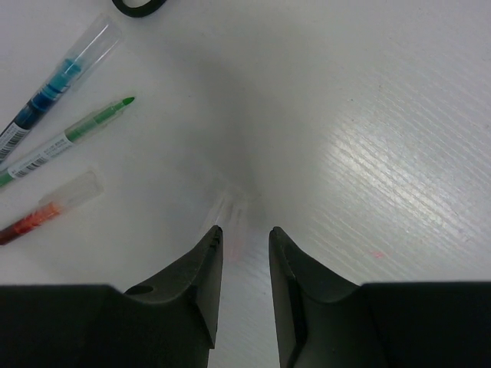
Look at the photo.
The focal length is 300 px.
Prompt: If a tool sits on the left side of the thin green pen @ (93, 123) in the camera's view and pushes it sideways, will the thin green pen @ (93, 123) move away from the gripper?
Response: no

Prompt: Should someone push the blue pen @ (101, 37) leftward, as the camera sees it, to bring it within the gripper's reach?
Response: no

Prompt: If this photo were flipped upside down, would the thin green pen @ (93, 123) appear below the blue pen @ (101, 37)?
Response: no

